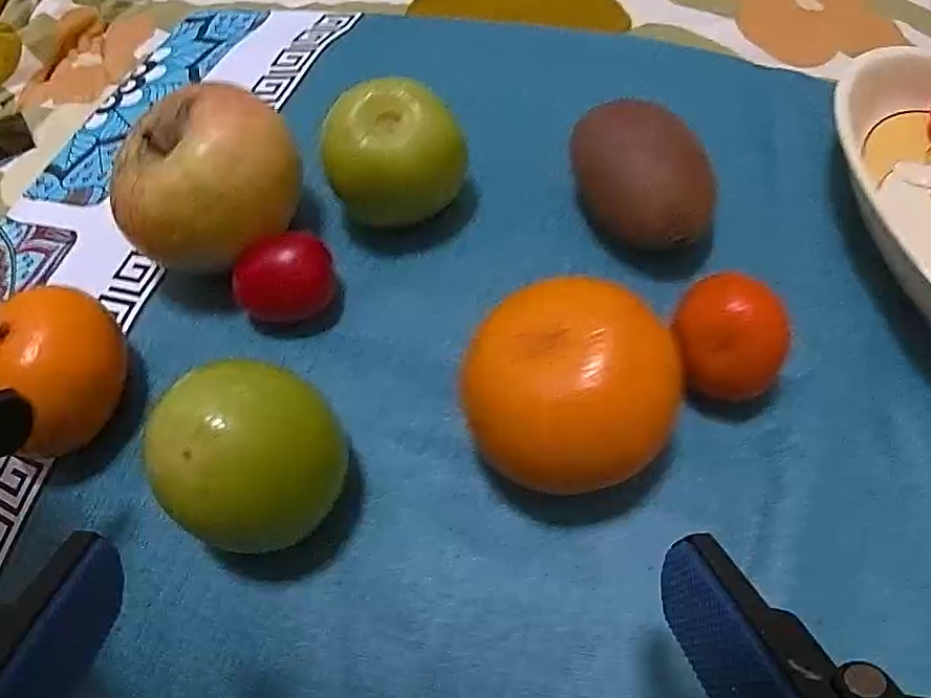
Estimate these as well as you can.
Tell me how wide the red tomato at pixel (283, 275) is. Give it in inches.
1.4
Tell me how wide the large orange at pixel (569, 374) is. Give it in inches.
2.2
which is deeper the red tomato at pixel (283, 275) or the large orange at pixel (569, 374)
red tomato
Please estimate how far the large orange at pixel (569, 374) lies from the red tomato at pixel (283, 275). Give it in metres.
0.103
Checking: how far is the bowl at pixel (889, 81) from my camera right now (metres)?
0.207
